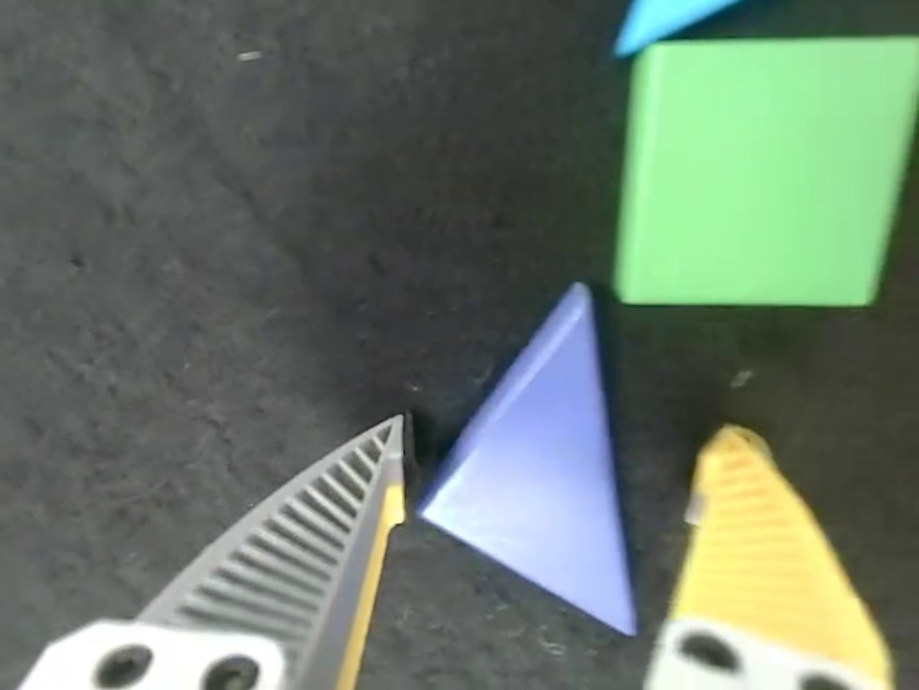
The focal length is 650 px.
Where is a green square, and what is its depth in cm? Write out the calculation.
Pixel: (753, 171)
Opposite edges: (625, 169), (903, 172)
Span in pixels = √((903 − 625)² + (172 − 169)²) = 278 px
Actual span ≈ 3.5 cm
Depth = focal length × actual span ÷ span in pixels = 650 × 3.5 ÷ 278 = 8.2 cm
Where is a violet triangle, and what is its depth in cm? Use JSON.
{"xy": [544, 482], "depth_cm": 10.6}
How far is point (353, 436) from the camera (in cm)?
10.7
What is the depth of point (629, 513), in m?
0.108
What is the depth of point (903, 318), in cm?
9.1
